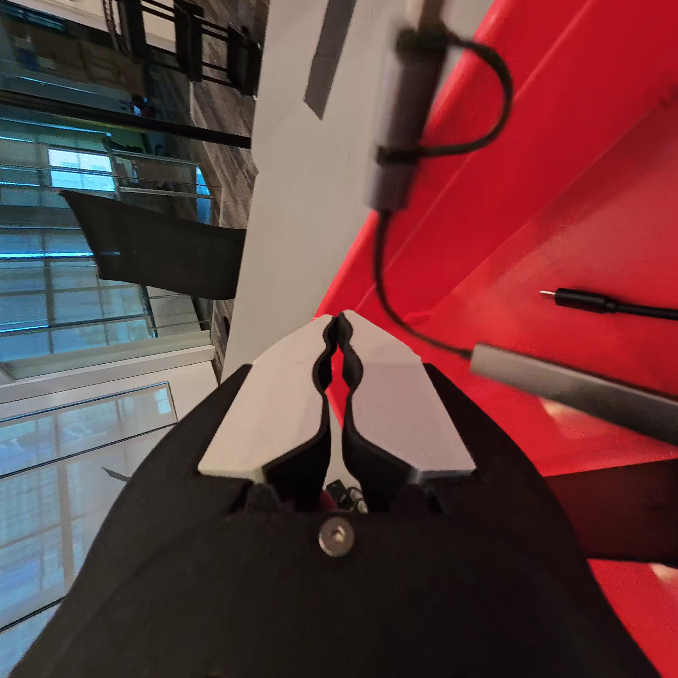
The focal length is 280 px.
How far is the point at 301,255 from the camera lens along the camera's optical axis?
0.403m

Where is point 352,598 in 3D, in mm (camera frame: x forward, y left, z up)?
(42, -2, -39)

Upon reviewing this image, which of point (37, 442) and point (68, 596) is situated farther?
point (37, 442)

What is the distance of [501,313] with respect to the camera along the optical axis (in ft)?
0.608

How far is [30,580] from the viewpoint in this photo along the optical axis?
307.7cm

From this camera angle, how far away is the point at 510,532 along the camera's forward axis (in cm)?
5.3

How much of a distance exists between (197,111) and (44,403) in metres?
4.221

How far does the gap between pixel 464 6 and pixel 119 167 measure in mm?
4475

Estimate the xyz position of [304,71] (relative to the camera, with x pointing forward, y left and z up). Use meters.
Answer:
(0.314, 0.038, 0.296)

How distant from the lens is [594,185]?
138 millimetres

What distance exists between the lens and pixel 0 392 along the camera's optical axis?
137.97 inches

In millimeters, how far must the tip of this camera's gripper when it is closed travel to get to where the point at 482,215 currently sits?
90

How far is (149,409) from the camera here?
4.352 meters

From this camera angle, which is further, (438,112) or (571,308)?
(571,308)

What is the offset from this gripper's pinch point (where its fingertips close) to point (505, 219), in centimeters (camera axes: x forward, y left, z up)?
(1.3, -9.0, 5.5)

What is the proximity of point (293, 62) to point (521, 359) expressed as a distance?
401 millimetres

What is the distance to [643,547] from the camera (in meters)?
0.101

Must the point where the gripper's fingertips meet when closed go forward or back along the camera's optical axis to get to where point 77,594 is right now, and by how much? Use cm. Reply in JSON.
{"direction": "back", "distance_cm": 9.7}

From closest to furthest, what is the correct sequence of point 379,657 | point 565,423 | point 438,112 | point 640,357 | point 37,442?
point 379,657, point 438,112, point 640,357, point 565,423, point 37,442

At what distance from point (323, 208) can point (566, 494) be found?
32.8 centimetres

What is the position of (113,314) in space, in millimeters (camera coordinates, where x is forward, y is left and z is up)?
(4680, 3704, 404)

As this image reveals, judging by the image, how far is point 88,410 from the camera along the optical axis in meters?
4.064

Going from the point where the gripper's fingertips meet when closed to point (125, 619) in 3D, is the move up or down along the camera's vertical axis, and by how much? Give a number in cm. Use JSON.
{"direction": "down", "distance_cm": 5.0}

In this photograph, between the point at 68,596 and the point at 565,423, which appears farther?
the point at 565,423

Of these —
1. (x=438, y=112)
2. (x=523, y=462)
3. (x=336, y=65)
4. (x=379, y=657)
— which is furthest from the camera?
(x=336, y=65)

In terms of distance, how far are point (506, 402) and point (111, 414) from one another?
209.92 inches

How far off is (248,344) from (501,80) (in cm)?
69.5
